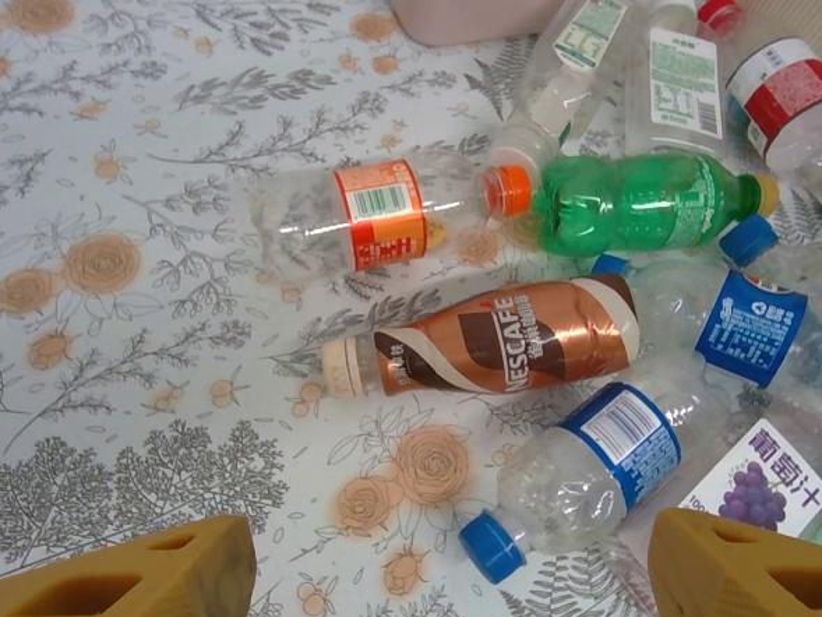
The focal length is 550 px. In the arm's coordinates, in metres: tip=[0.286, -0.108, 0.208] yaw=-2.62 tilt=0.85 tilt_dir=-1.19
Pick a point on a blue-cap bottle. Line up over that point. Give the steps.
Blue-cap bottle: at (579, 468)
Going straight down, the gripper lands at: (390, 555)
Error right in the image ≈ 0.085 m
Error up in the image ≈ 0.037 m
Image right, in the arm's axes = (cos(yaw), sin(yaw)) = (cos(-2.62), sin(-2.62)) = (-0.867, -0.498)
Image up, in the arm's axes = (-sin(yaw), cos(yaw)) = (0.498, -0.867)
Move = error right × image right + error up × image up = 0.085 × (-0.867, -0.498) + 0.037 × (0.498, -0.867) = (-0.055, -0.074) m
Target = tip + move = (0.286, -0.108) + (-0.055, -0.074) = (0.231, -0.182) m
Distance to move = √((-0.055)² + (-0.074)²) = 0.092 m
Lined up already (within 0.02 m)? 0.092 ≥ 0.02, so no
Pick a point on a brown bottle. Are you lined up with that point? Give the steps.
Brown bottle: at (503, 349)
Going straight down, the gripper lands at: (390, 555)
Error right in the image ≈ 0.051 m
Error up in the image ≈ 0.094 m
Image right, in the arm's axes = (cos(yaw), sin(yaw)) = (cos(-2.62), sin(-2.62)) = (-0.867, -0.498)
Image up, in the arm's axes = (-sin(yaw), cos(yaw)) = (0.498, -0.867)
Move = error right × image right + error up × image up = 0.051 × (-0.867, -0.498) + 0.094 × (0.498, -0.867) = (0.003, -0.107) m
Target = tip + move = (0.286, -0.108) + (0.003, -0.107) = (0.289, -0.215) m
Distance to move = √(0.003² + (-0.107)²) = 0.107 m
Lined up (within 0.02 m)? 0.107 ≥ 0.02, so no
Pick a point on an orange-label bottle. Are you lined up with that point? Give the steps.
Orange-label bottle: at (370, 210)
Going straight down, the gripper lands at: (390, 555)
Error right in the image ≈ -0.018 m
Error up in the image ≈ 0.167 m
Image right, in the arm's axes = (cos(yaw), sin(yaw)) = (cos(-2.62), sin(-2.62)) = (-0.867, -0.498)
Image up, in the arm's axes = (-sin(yaw), cos(yaw)) = (0.498, -0.867)
Move = error right × image right + error up × image up = -0.018 × (-0.867, -0.498) + 0.167 × (0.498, -0.867) = (0.099, -0.136) m
Target = tip + move = (0.286, -0.108) + (0.099, -0.136) = (0.385, -0.244) m
Distance to move = √(0.099² + (-0.136)²) = 0.168 m
Lined up (within 0.02 m)? 0.168 ≥ 0.02, so no
